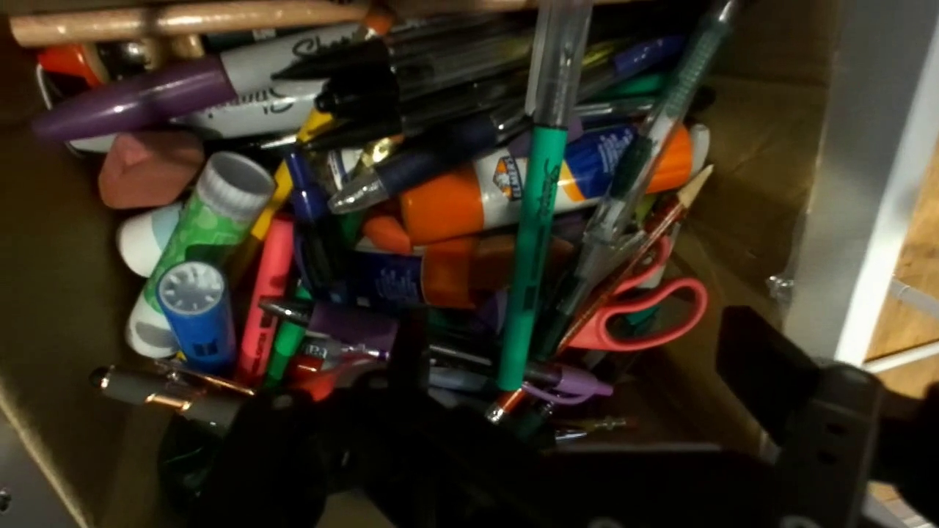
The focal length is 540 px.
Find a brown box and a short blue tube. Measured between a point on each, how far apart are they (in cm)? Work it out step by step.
Brown box: at (777, 139), depth ≈ 17.4 cm
Short blue tube: at (202, 329), depth ≈ 15.6 cm
Gap in the image plane ≈ 18.7 cm
Depth gap = 17.4 - 15.6 = 1.8 cm
Distance = sqrt(gap in the image plane^2 + depth gap^2) = sqrt(18.7^2 + 1.8^2) = 18.8 cm
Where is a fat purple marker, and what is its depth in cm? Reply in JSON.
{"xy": [169, 92], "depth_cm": 14.6}
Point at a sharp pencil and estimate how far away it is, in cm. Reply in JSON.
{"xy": [664, 221], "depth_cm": 20.6}
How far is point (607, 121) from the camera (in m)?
0.18
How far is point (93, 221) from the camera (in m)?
0.17
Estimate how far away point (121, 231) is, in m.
0.18
